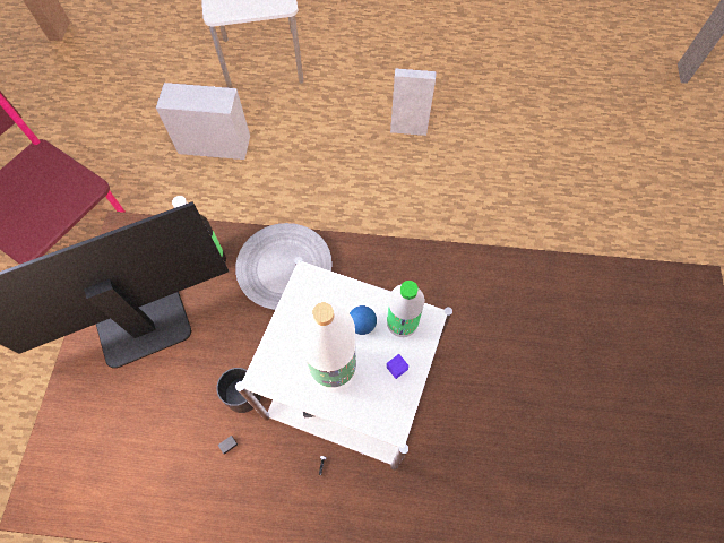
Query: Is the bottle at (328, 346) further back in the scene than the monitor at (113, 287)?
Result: no
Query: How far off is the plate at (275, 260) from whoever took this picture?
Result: 1.50m
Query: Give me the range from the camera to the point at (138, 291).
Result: 1.27m
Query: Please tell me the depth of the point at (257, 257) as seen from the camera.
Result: 1.50m
